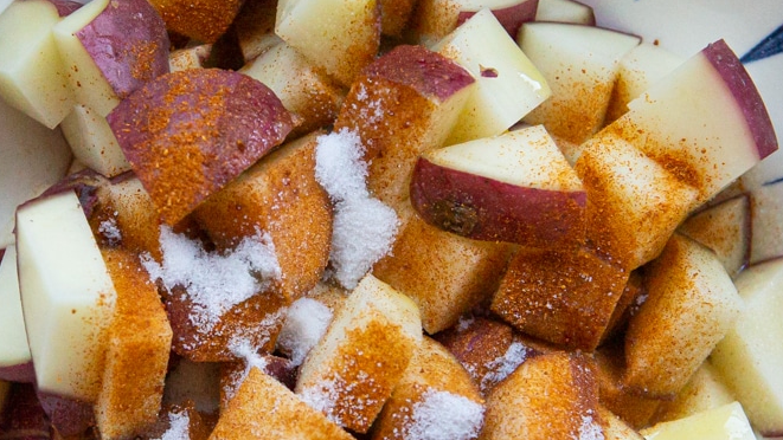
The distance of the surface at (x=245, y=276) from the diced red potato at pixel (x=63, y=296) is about 30 mm.
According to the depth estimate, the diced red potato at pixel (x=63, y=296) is 194 mm from the camera.
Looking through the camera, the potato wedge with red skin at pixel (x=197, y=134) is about 197 mm away.
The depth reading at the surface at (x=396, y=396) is 205 mm.
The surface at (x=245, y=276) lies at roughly 209 mm from the camera.
